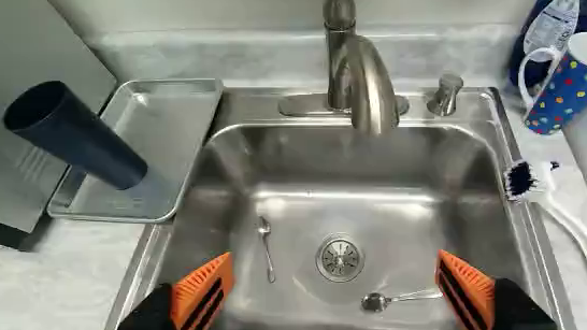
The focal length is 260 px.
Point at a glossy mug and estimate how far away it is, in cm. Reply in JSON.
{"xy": [584, 71], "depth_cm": 34.6}
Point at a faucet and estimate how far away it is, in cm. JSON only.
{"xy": [359, 86], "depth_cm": 26.6}
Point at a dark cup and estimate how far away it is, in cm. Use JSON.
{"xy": [48, 116], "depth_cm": 30.8}
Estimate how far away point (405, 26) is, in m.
0.475
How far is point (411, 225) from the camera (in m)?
0.618
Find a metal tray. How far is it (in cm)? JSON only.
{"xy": [161, 116], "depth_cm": 53.8}
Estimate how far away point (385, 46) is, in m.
0.488
